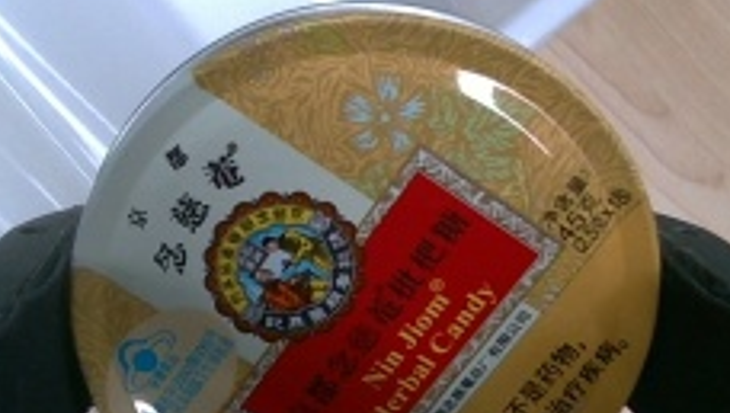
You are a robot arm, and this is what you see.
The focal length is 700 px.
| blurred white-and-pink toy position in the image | No blurred white-and-pink toy visible |
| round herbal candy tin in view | Yes |
